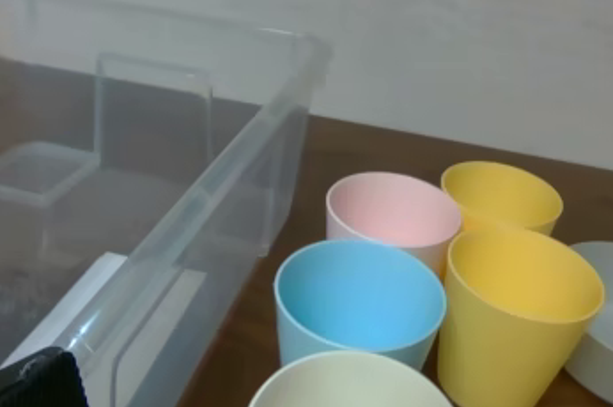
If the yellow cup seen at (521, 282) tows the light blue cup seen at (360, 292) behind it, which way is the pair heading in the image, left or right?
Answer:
right
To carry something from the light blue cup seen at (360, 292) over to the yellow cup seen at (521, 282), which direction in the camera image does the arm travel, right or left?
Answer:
right
